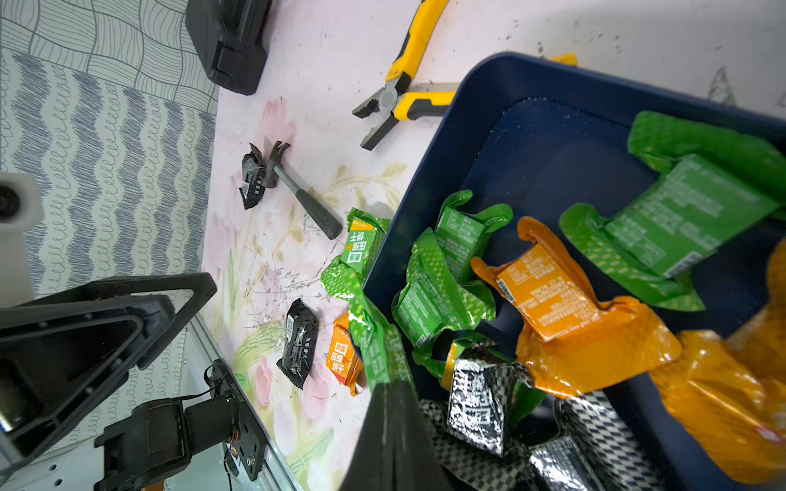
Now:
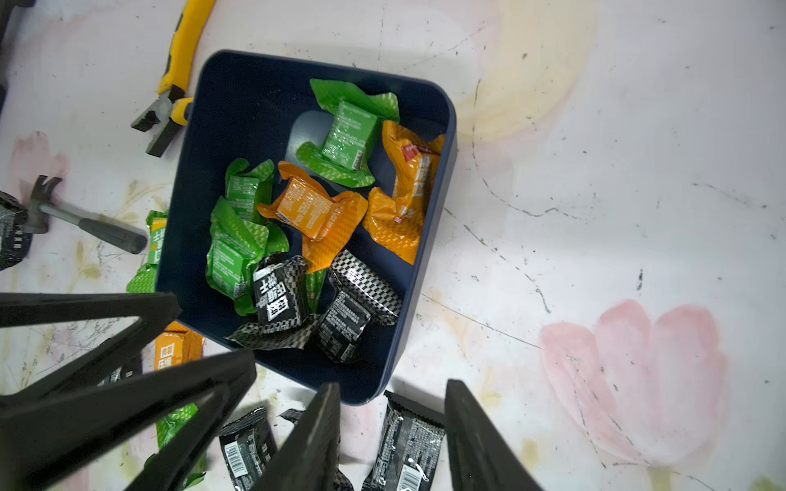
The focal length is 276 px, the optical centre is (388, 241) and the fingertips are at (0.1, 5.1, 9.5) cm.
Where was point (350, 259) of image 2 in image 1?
[605, 410]
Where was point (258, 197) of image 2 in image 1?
[475, 248]
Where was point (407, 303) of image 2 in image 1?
out of view
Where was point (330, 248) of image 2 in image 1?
[569, 368]
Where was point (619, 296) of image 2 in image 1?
out of view
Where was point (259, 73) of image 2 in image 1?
[544, 80]
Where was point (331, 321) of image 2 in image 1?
[541, 472]
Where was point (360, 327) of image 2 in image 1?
out of view
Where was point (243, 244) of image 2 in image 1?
[444, 300]
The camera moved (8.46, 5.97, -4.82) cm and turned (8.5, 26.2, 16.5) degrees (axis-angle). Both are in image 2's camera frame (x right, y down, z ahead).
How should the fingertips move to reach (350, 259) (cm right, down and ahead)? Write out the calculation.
Same point in image 1: (605, 410)
Lens distortion: small
Corrected for the turn = (605, 410) rotated by (-8.5, -26.2, -16.5) degrees = (491, 379)
Disparity in x = 491 - 350 = 141 px
Pixels from centre = 491 - 388 = 103 px
Depth = (focal length * move right - pixels from centre * move ahead) / disparity = (276 * 8.46 - 103 * (-4.82)) / 141 = (2334.96 - (-496.46)) / 141 = 2831.42 / 141 = 20.1 cm
Right of the camera = (x - centre x) * depth / focal length = (350 - 388) * 20.1 / 276 = -2.8 cm
Down from the camera = (y - centre y) * depth / focal length = (259 - 241) * 20.1 / 276 = 1.3 cm
Offset = (right, down, depth) - fingertips = (-2.8, 1.3, 20.1) - (0.1, 5.1, 9.5) = (-2.9, -3.8, 10.6) cm
Between the fingers? no
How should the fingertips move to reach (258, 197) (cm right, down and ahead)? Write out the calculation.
Same point in image 1: (475, 248)
Lens distortion: small
Corrected for the turn = (475, 248) rotated by (-8.5, -26.2, -16.5) degrees = (352, 282)
Disparity in x = 352 - 258 = 94 px
Pixels from centre = 352 - 388 = -36 px
Depth = (focal length * move right - pixels from centre * move ahead) / disparity = (276 * 8.46 - (-36) * (-4.82)) / 94 = (2334.96 - 173.52) / 94 = 2161.44 / 94 = 23.0 cm
Right of the camera ~ -10.9 cm
Down from the camera ~ -3.4 cm
Offset = (right, down, depth) - fingertips = (-10.9, -3.4, 23.0) - (0.1, 5.1, 9.5) = (-11.0, -8.5, 13.5) cm
Between the fingers? no
